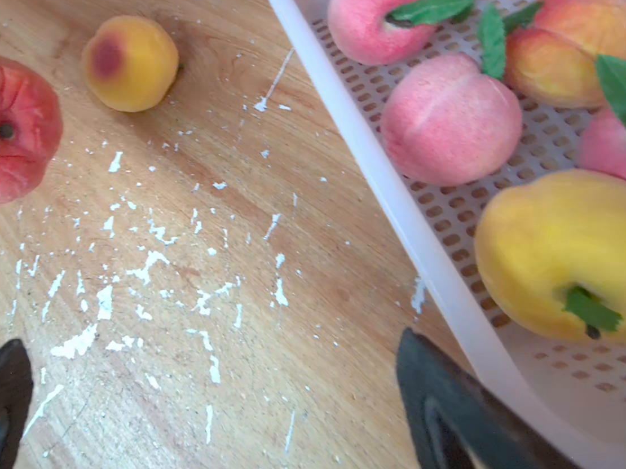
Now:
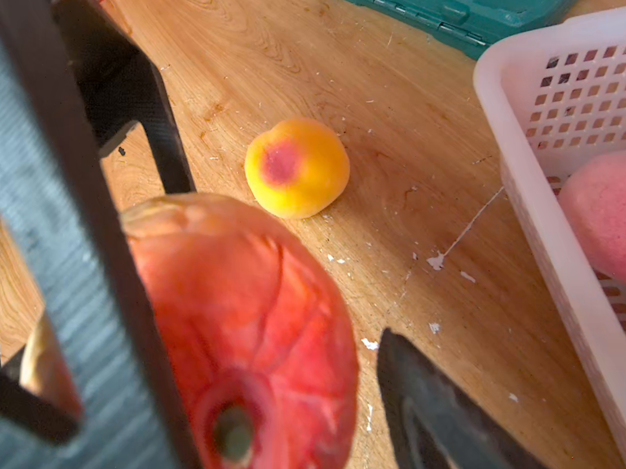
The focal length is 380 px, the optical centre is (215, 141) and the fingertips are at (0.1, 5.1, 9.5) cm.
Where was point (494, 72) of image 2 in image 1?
out of view
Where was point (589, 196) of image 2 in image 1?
[336, 3]
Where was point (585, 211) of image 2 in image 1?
[336, 16]
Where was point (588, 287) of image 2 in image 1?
[326, 71]
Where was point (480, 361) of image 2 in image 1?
[299, 164]
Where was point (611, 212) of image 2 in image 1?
[348, 8]
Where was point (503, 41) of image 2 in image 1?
out of view
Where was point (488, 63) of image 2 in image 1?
out of view
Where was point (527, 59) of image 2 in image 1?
out of view
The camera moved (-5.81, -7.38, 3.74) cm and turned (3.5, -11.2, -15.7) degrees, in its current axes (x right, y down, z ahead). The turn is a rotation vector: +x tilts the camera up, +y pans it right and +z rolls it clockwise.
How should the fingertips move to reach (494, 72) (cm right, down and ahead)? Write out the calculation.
In image 1: out of view, so can't triangulate
Depth ~ 23.6 cm
Right of the camera ~ 17.4 cm
Down from the camera ~ -4.0 cm
From the fingertips = (right, down, depth) - fingertips = (17.4, -4.0, 23.6) - (0.1, 5.1, 9.5) = (17.3, -9.1, 14.1) cm
Is that point where the fingertips would close? no
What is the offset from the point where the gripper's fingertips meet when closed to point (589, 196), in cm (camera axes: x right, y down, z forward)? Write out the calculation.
In image 1: (336, 3)
Lens distortion: small
Corrected for the turn = (336, 3) rotated by (-3.5, 11.2, 15.7) degrees = (454, 68)
Disparity in x = 454 - 589 = -135 px
Pixels from centre = 454 - 215 = 239 px
Depth = (focal length * move right - pixels from centre * move ahead) / disparity = (380 * (-5.81) - 239 * 3.74) / (-135) = (-2207.8 - 893.86) / (-135) = -3101.66 / (-135) = 23.0 cm
Right of the camera ~ 22.8 cm
Down from the camera ~ 3.1 cm
From the fingertips = (right, down, depth) - fingertips = (22.8, 3.1, 23.0) - (0.1, 5.1, 9.5) = (22.7, -2.0, 13.5) cm
Is that point where the fingertips would close? no
